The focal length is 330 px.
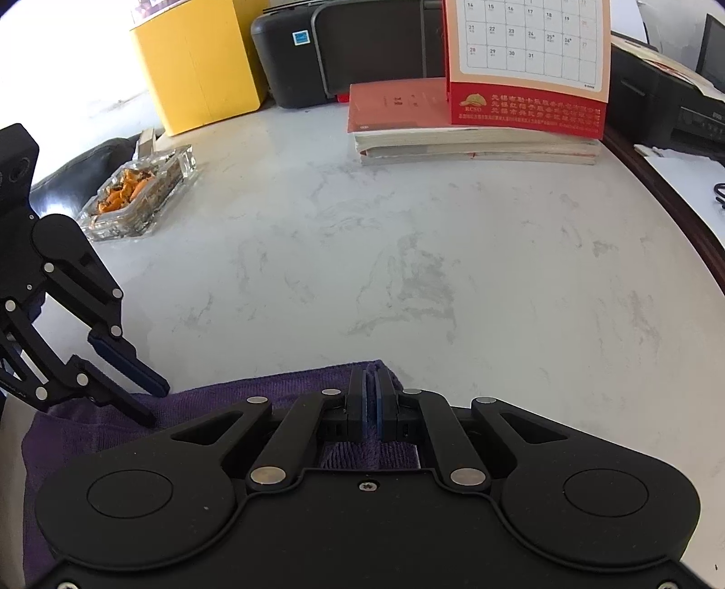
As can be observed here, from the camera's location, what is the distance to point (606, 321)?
0.594 feet

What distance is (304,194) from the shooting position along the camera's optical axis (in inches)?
11.82

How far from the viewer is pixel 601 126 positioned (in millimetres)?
258

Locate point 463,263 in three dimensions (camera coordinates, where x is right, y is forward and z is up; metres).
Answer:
(0.065, 0.225, 0.022)

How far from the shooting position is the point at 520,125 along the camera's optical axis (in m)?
0.284

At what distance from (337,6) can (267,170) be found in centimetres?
24.3

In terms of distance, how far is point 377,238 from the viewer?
25.1cm

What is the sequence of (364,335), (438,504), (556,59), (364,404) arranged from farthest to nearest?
(556,59)
(364,335)
(364,404)
(438,504)

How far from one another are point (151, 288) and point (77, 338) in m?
0.095

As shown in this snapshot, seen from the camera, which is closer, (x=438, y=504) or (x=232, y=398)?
(x=438, y=504)

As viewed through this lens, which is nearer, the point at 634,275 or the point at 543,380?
the point at 543,380

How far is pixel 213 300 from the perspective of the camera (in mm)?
231

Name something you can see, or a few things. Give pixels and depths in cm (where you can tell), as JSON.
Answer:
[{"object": "yellow box", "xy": [195, 64], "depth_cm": 39.9}, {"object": "black printer", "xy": [345, 50], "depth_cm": 36.9}, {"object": "glass ashtray", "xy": [136, 190]}, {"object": "red desk calendar", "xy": [526, 68], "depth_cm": 24.1}]

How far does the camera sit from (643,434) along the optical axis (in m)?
0.132

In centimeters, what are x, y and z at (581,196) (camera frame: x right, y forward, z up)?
(19.9, 26.2, 9.2)

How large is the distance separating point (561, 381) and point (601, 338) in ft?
0.149

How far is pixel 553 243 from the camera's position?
0.228 metres

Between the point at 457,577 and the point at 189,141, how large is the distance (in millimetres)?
604
